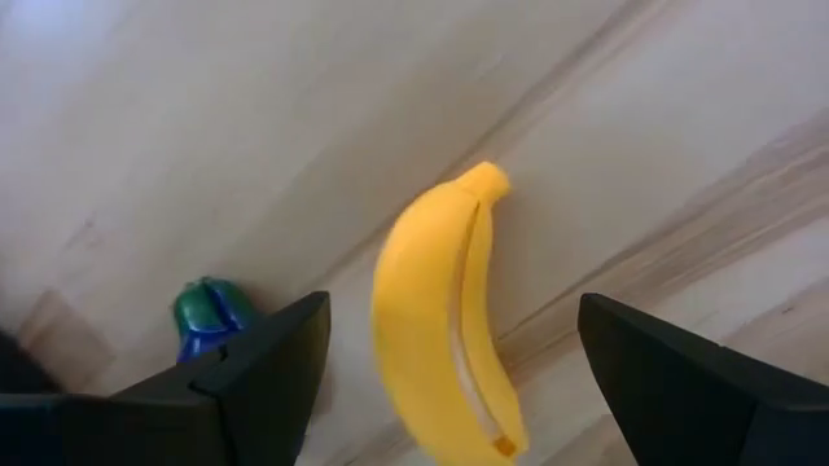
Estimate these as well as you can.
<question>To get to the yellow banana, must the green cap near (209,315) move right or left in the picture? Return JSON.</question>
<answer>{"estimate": "right"}</answer>
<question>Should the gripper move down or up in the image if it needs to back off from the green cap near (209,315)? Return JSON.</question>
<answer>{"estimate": "up"}</answer>
